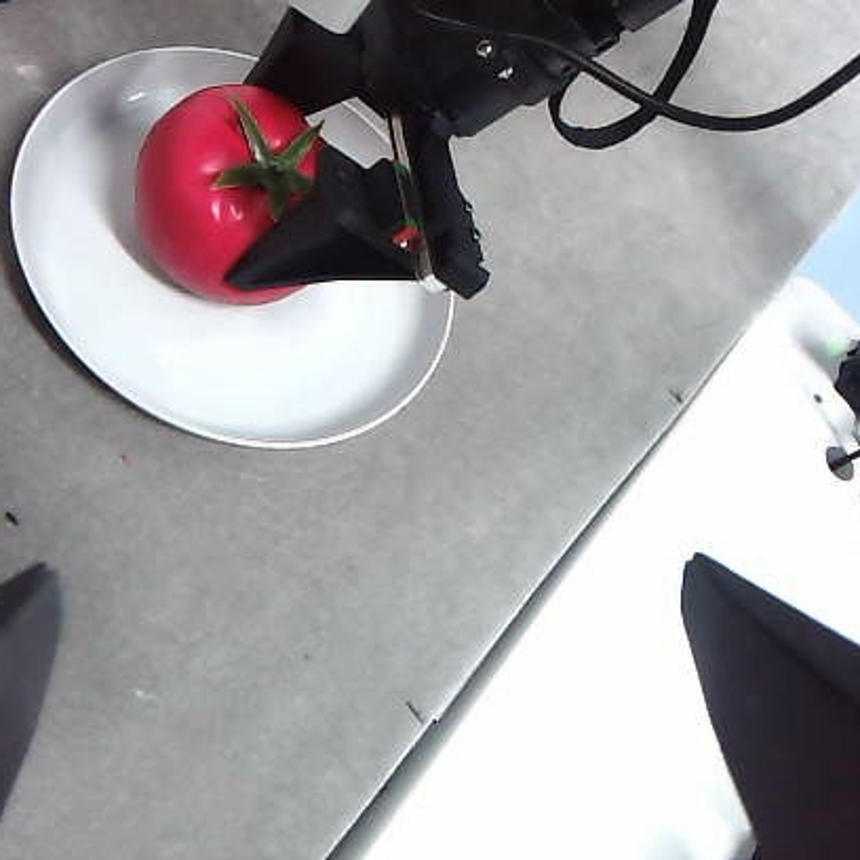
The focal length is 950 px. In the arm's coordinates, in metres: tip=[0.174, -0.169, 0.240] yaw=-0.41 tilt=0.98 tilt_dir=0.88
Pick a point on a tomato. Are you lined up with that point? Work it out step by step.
Tomato: pixel (222, 197)
Going straight down, the gripper lands at: (109, 809)
Gap right in the image ~ 0.003 m
Gap up in the image ~ 0.196 m
Image right, in the arm's axes = (cos(yaw), sin(yaw)) = (cos(-0.41), sin(-0.41)) = (0.917, -0.399)
Image up, in the arm's axes = (-sin(yaw), cos(yaw)) = (0.399, 0.917)
Move = gap right * image right + gap up * image up = 0.003 * (0.917, -0.399) + 0.196 * (0.399, 0.917) = (0.081, 0.179) m
Goal = tip + move = (0.174, -0.169) + (0.081, 0.179) = (0.255, 0.010) m
Distance to move = sqrt(0.081**2 + 0.179**2) = 0.196 m
Lined up (within 0.02 m)? 0.196 >= 0.02, so no
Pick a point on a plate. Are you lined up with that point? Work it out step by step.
Plate: pixel (213, 386)
Going straight down, the gripper lands at: (109, 809)
Gap right in the image ~ 0.017 m
Gap up in the image ~ 0.149 m
Image right, in the arm's axes = (cos(yaw), sin(yaw)) = (cos(-0.41), sin(-0.41)) = (0.917, -0.399)
Image up, in the arm's axes = (-sin(yaw), cos(yaw)) = (0.399, 0.917)
Move = gap right * image right + gap up * image up = 0.017 * (0.917, -0.399) + 0.149 * (0.399, 0.917) = (0.075, 0.130) m
Goal = tip + move = (0.174, -0.169) + (0.075, 0.130) = (0.249, -0.039) m
Distance to move = sqrt(0.075**2 + 0.130**2) = 0.150 m
Lined up (within 0.02 m)? 0.150 >= 0.02, so no
